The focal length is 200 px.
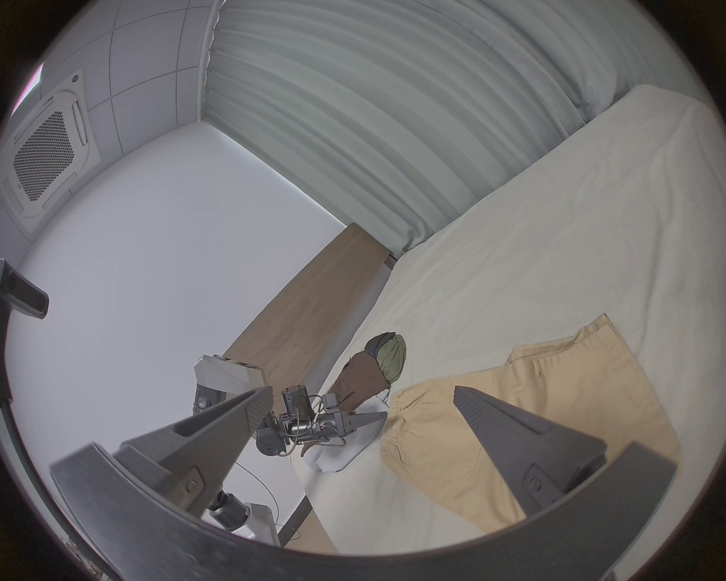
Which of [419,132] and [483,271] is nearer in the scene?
[483,271]

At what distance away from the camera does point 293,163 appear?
1299 millimetres

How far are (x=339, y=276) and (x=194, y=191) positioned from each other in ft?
4.141

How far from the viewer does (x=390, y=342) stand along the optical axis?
0.639m

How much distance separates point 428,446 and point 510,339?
0.794 feet

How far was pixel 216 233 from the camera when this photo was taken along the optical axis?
105.3 centimetres

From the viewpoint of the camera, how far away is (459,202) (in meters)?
1.026

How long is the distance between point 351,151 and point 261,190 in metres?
0.746

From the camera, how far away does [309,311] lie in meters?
1.096

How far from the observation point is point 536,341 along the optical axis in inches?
10.24

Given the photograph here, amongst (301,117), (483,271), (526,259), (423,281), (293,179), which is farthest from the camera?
(293,179)

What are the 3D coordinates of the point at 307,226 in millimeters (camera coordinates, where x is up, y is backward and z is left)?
(473, -1385, 403)

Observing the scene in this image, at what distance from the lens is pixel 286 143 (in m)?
1.201

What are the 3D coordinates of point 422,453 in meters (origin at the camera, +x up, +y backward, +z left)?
(-0.264, -0.255, -0.098)

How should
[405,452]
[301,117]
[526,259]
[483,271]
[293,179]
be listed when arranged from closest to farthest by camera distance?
[405,452] < [526,259] < [483,271] < [301,117] < [293,179]

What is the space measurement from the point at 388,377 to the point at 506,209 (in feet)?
2.514

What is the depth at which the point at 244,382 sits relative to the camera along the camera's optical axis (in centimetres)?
32.3

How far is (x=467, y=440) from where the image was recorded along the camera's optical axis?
22.8cm

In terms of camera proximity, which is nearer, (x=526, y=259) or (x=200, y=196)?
(x=526, y=259)

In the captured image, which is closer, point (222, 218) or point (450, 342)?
point (450, 342)

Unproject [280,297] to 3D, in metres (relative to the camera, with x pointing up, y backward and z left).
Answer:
(-0.037, -1.059, 0.466)

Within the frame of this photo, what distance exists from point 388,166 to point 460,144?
1.478 ft

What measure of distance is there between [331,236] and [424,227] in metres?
0.689
